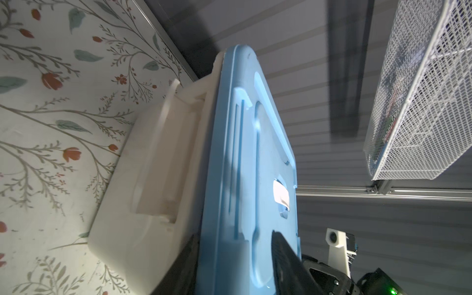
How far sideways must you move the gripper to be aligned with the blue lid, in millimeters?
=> Right by 15 millimetres.
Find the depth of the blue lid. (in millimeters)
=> About 143 millimetres.
